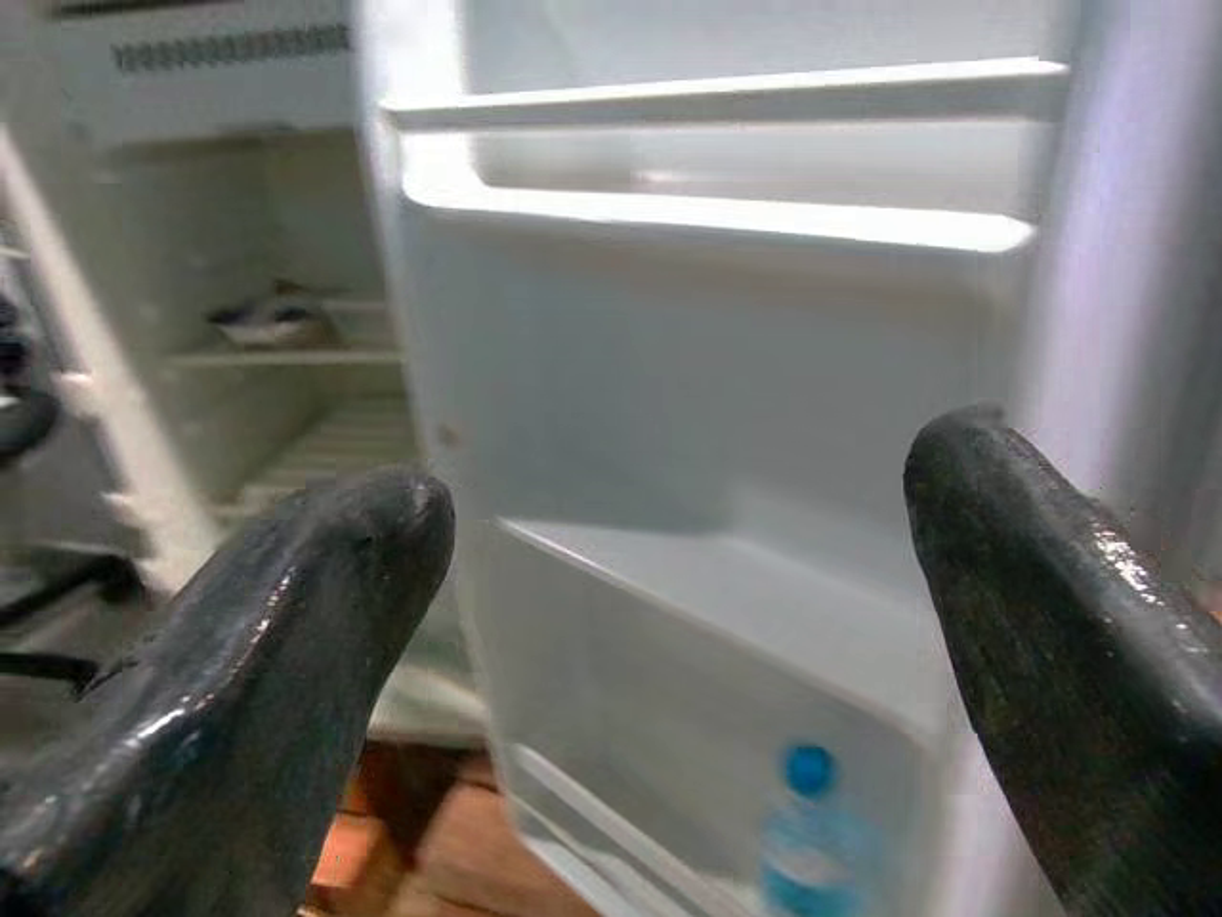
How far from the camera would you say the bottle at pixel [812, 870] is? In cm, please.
44.5 centimetres

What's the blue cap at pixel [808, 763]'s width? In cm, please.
2.7 centimetres

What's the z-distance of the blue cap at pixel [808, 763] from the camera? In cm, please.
42.7 centimetres

